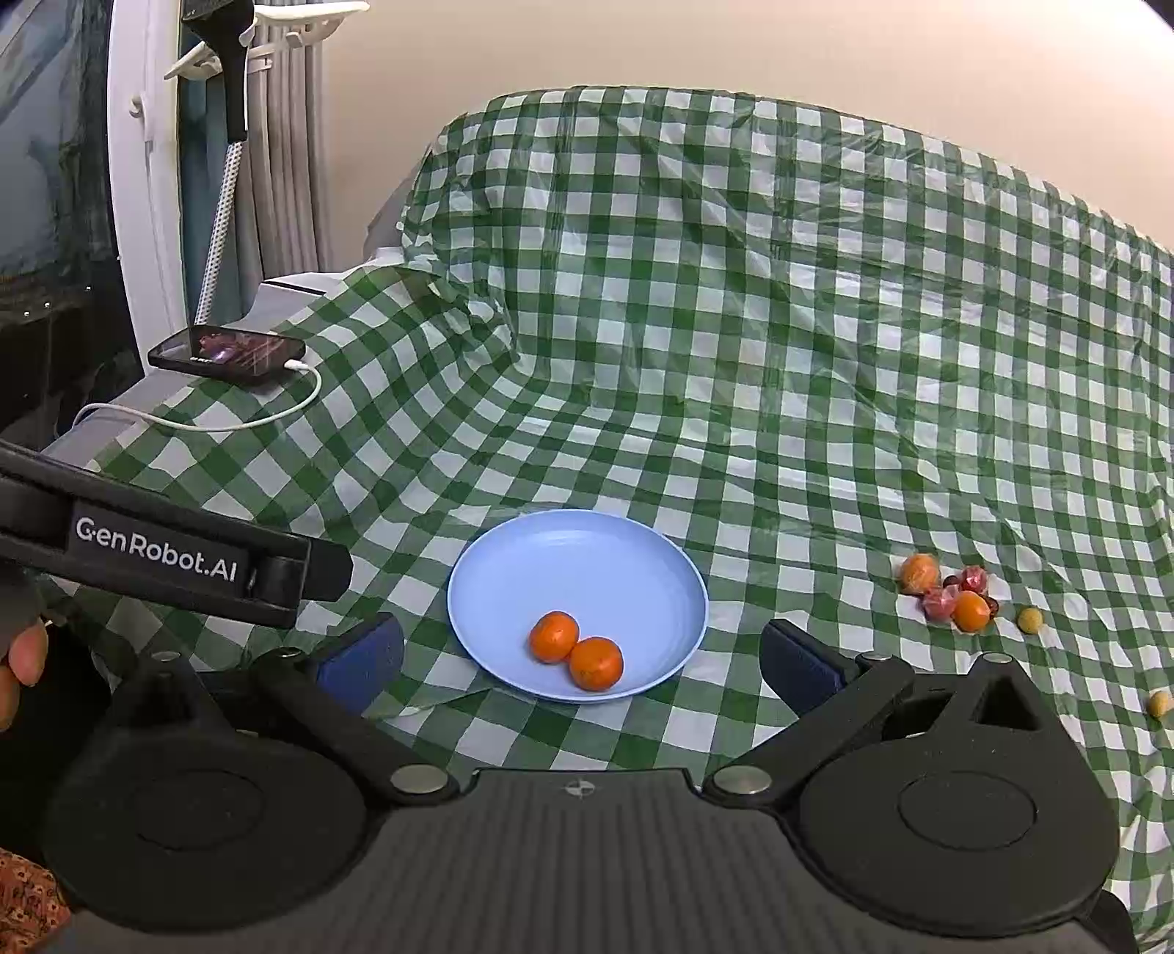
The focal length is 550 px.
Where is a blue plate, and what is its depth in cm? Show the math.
Location: (629, 588)
Endpoints: (448, 606), (707, 606)
Size in the image = 707 − 448 = 259 px
Physical size ≈ 19.9 cm
Distance from the camera = focal length × physical size ÷ size in the image = 550 × 19.9 ÷ 259 = 42.3 cm
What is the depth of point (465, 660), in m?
0.382
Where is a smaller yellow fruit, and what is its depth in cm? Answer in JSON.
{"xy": [1029, 621], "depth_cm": 40.0}
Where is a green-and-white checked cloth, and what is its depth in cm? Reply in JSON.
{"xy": [821, 346], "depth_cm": 63.2}
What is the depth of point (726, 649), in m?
0.402
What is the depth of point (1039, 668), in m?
0.361
